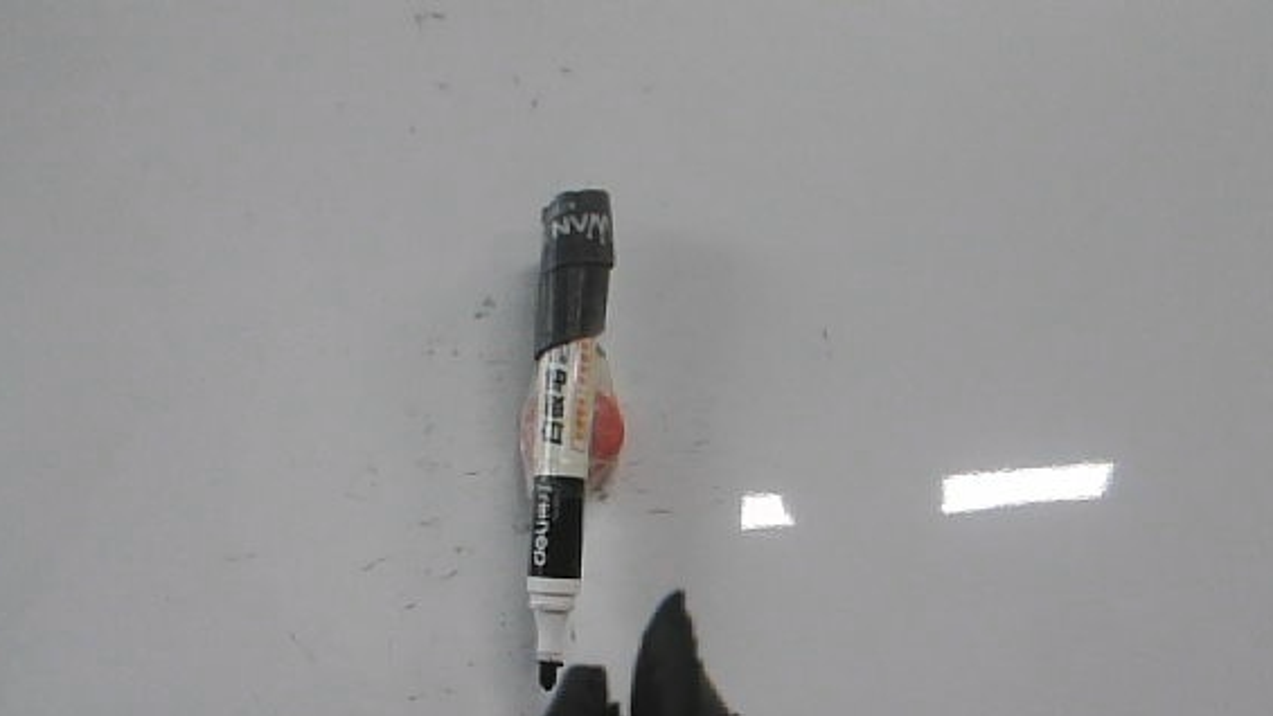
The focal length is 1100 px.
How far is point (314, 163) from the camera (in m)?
0.341
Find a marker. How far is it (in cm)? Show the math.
Location: (580, 215)
Endpoints: (554, 681), (579, 191)
Apparent size = √((579 − 554)² + (681 − 191)²) = 491 px
Real size ≈ 13.6 cm
Depth = focal length × real size ÷ apparent size = 1100 × 13.6 ÷ 491 = 30.5 cm
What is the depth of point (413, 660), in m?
0.326
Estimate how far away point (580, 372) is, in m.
0.306
